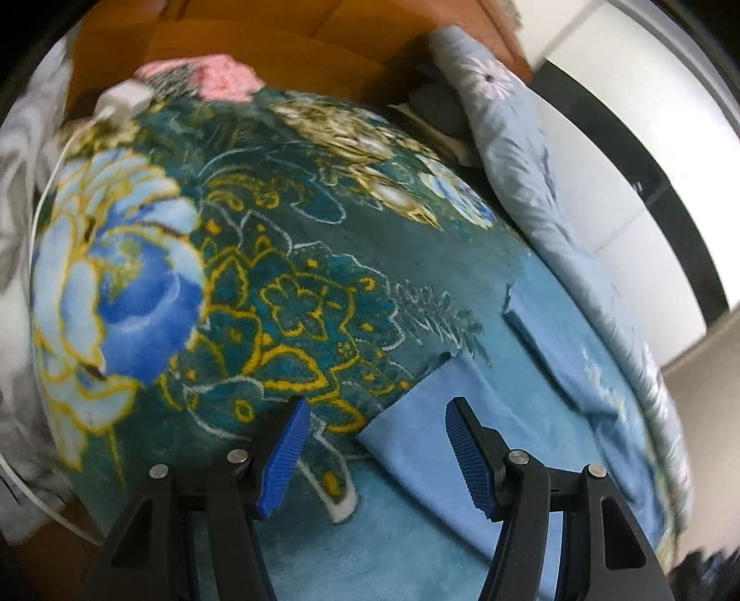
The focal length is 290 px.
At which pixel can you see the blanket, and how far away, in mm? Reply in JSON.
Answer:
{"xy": [277, 277], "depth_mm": 155}

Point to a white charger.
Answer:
(124,99)

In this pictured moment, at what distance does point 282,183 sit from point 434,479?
241 millimetres

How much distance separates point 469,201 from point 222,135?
417mm

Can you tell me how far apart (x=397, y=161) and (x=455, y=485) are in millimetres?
426

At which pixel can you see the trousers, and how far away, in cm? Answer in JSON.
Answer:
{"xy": [420, 424], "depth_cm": 14.3}

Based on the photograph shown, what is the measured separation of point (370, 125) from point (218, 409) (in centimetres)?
53.4

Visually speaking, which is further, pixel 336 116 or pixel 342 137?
pixel 336 116

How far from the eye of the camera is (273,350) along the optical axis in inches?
5.06

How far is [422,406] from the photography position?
14.9cm

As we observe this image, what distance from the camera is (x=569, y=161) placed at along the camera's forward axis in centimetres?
115.5

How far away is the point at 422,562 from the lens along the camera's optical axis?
0.101 meters

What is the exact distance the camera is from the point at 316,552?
0.283 feet

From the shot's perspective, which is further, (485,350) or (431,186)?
(431,186)

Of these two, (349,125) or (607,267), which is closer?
(349,125)

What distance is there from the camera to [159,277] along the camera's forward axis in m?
0.111

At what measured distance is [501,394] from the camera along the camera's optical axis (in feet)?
0.672

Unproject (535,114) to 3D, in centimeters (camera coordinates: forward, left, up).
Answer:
(54.4, -46.3, 60.5)

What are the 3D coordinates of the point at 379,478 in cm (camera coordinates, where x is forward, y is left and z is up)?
(12.0, -0.2, -7.2)

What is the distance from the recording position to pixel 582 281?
1.601 ft
